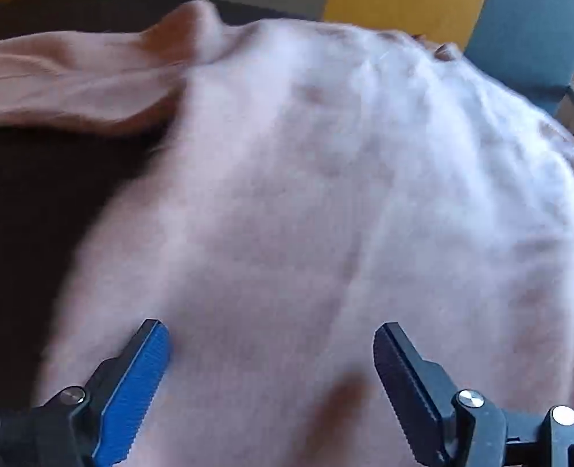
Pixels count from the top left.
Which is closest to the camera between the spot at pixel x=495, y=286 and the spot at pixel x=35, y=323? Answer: The spot at pixel x=35, y=323 is nearer the lens.
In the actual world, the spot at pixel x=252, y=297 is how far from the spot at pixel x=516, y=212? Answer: About 16.5 cm.
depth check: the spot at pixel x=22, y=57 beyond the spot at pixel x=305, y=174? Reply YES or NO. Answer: YES
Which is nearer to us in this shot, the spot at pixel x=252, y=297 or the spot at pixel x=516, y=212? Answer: The spot at pixel x=252, y=297 is closer.
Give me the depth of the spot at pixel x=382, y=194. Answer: Roughly 16.6 cm.
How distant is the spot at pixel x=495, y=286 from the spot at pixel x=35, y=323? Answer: Just about 20.3 cm.
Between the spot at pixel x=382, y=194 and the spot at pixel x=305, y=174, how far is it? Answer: Estimated: 3.8 cm.
